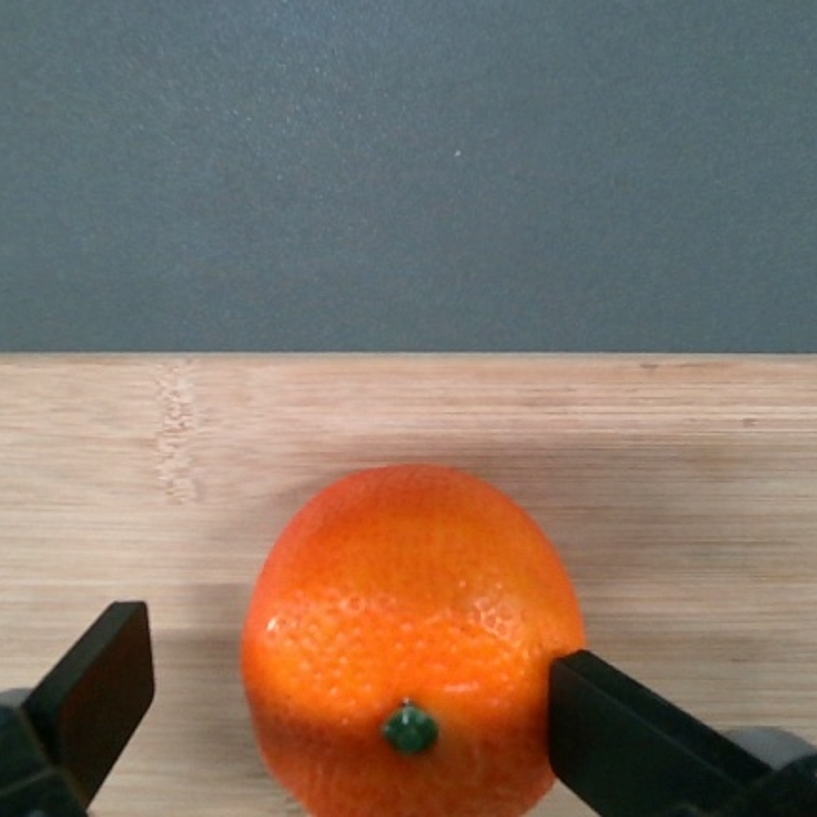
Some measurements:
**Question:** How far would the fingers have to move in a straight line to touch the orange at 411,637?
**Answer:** 43 mm

